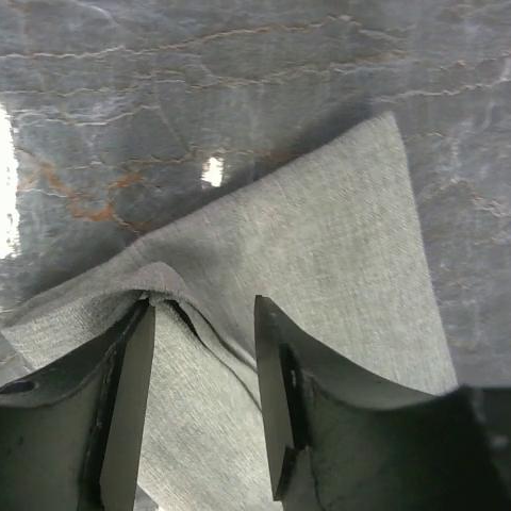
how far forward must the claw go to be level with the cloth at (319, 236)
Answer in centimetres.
About 4 cm.

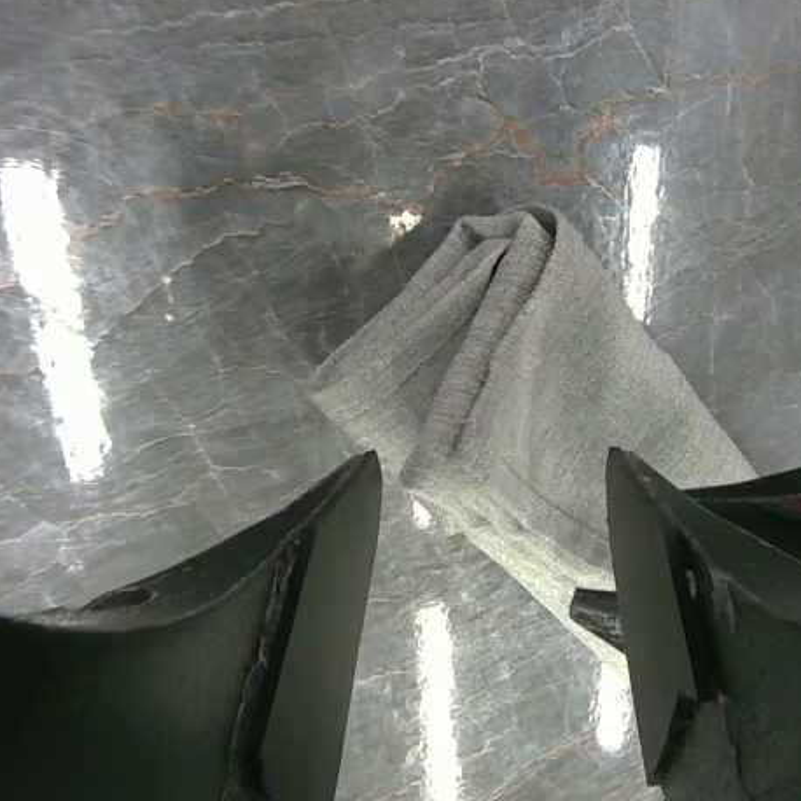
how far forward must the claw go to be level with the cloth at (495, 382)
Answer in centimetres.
About 3 cm.

